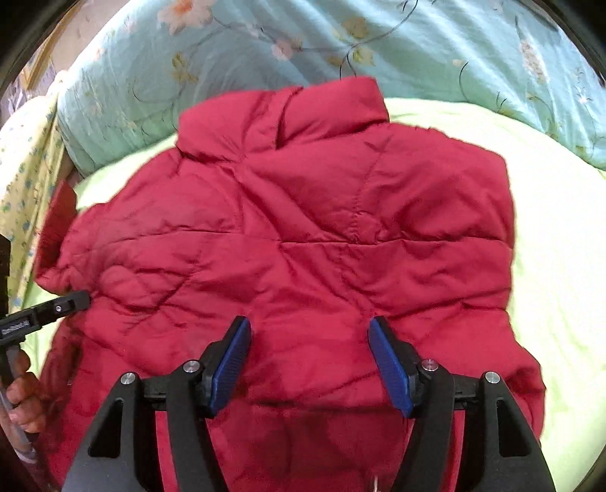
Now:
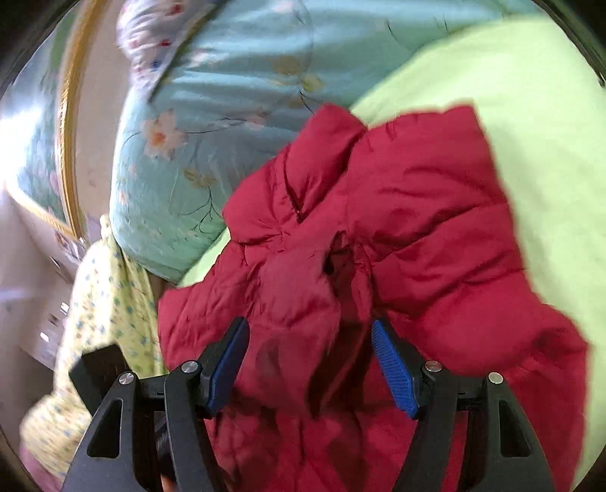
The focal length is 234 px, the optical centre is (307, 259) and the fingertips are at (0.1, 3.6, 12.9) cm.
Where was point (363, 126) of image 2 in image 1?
[387, 116]
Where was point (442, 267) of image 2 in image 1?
[451, 278]
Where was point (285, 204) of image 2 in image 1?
[266, 135]
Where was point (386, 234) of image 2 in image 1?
[406, 219]
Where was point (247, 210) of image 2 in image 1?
[214, 122]
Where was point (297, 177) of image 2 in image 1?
[298, 117]
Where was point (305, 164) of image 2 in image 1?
[315, 111]
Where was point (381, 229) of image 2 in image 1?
[403, 212]
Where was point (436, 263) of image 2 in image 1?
[446, 272]
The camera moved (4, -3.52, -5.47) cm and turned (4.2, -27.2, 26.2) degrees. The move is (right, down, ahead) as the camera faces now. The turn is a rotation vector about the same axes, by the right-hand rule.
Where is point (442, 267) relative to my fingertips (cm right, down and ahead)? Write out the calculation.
Same point in image 1: (451, 278)
Lens distortion: too large to triangulate
Estimated depth ≈ 11.3 cm
Right of the camera ≈ 7.5 cm
Down from the camera ≈ 0.5 cm
From the fingertips = (right, down, depth) - fingertips = (7.5, 0.5, 11.3) - (0.1, 3.6, 12.9) = (7.4, -3.1, -1.6) cm
Between the fingers? no
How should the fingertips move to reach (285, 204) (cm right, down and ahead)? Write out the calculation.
Same point in image 1: (266, 135)
Lens distortion: too large to triangulate
Estimated depth ≈ 28.4 cm
Right of the camera ≈ -2.8 cm
Down from the camera ≈ -6.8 cm
From the fingertips = (right, down, depth) - fingertips = (-2.8, -6.8, 28.4) - (0.1, 3.6, 12.9) = (-2.9, -10.4, 15.5) cm
Between the fingers? no
